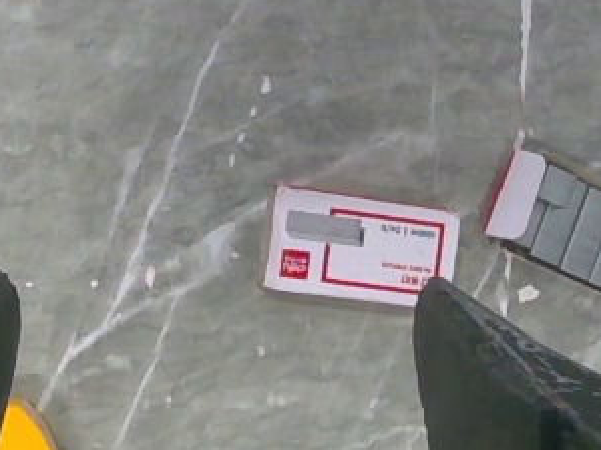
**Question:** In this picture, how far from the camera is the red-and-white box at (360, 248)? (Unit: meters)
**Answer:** 0.312 m

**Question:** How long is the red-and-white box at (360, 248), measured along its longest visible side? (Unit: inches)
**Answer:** 2.7 in

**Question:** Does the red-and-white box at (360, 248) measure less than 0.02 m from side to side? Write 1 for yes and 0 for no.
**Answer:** 0

